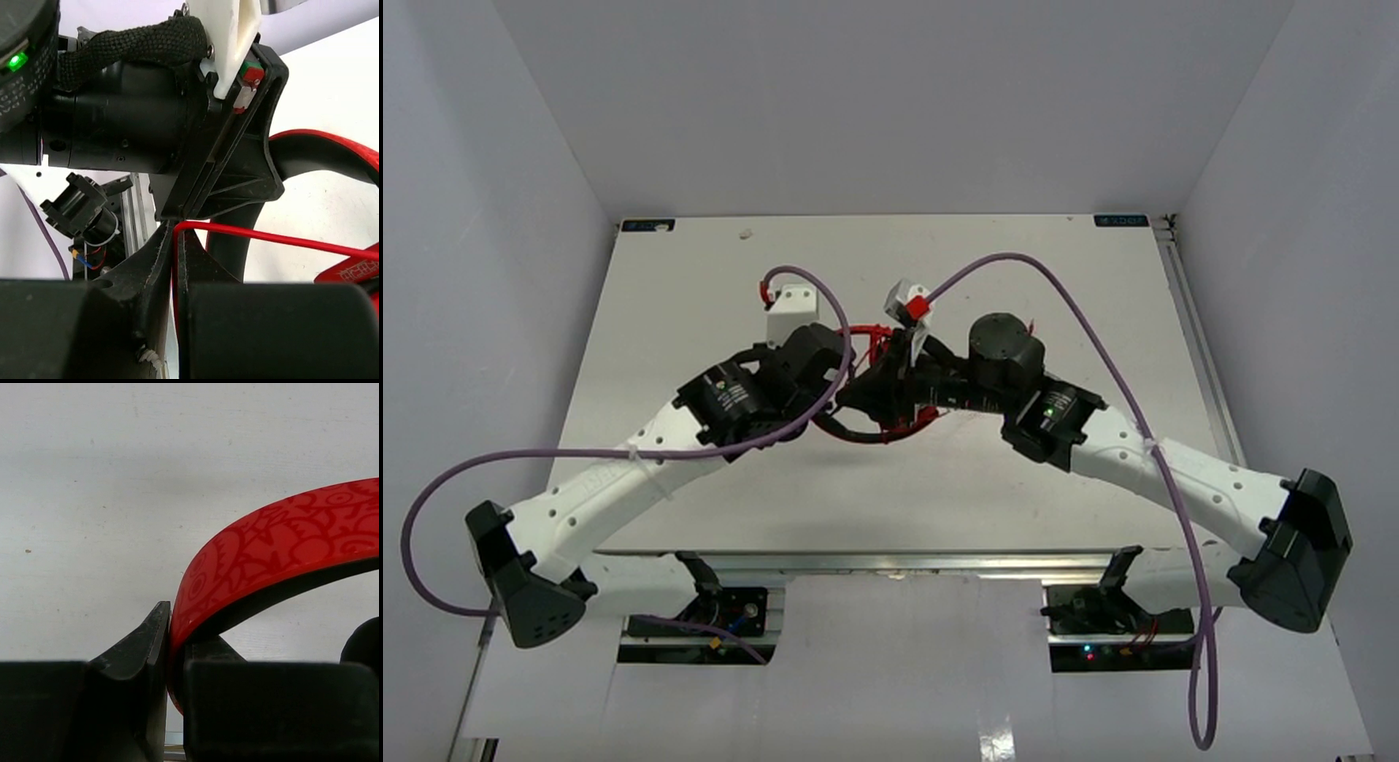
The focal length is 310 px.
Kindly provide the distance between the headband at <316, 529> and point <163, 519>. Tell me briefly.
Around 30.6 centimeters.
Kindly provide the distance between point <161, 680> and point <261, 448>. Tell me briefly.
Around 35.1 centimeters.
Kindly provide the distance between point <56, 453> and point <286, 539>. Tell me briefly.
Around 37.5 centimeters.
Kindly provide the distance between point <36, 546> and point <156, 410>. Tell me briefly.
Around 21.9 centimeters.
